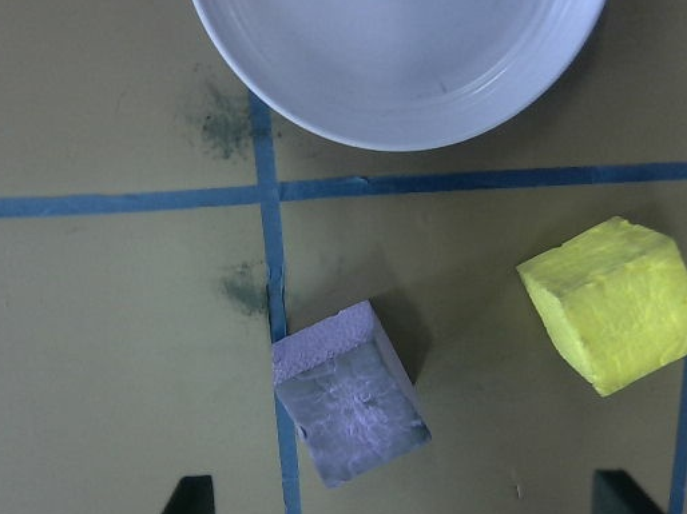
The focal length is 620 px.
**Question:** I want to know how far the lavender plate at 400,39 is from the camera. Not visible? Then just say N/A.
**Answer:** Approximately 12.1 inches.

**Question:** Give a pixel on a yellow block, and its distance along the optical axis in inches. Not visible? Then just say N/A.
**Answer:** 616,303, 11.3 inches

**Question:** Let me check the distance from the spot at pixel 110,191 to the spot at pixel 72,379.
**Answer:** Roughly 4.4 inches in a straight line.

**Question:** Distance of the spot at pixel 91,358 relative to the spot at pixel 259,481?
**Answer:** roughly 4.8 inches

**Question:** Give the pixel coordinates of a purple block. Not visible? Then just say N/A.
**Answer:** 349,393

